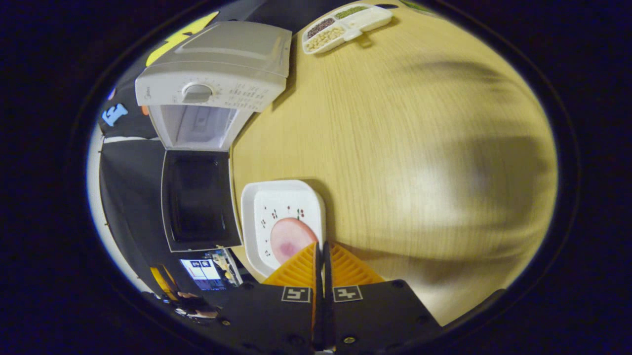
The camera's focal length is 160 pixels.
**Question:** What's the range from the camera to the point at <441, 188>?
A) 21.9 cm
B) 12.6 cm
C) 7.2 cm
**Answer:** C

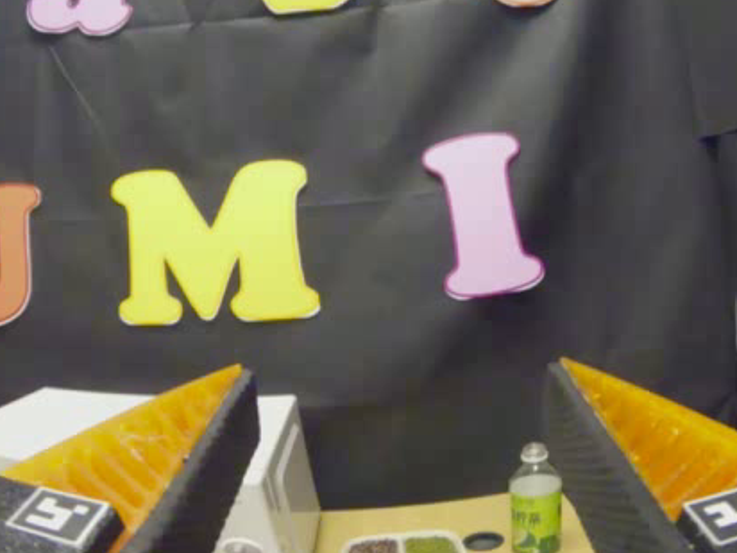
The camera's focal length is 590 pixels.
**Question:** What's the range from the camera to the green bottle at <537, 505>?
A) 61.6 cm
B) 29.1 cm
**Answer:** A

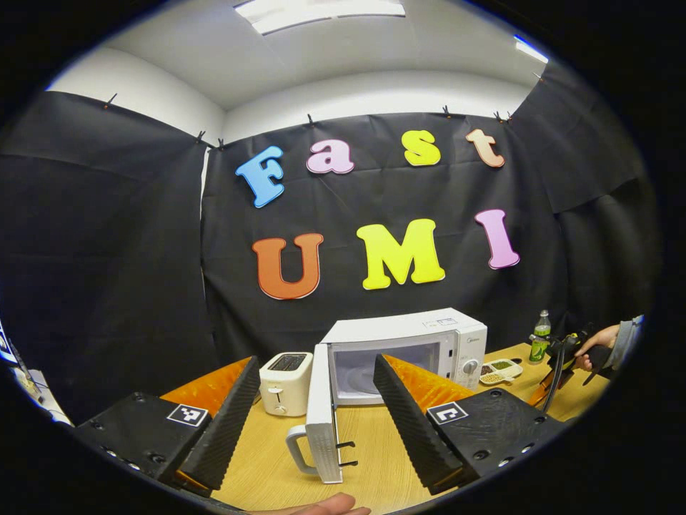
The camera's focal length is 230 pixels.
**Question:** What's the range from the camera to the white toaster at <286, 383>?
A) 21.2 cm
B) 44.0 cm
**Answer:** B

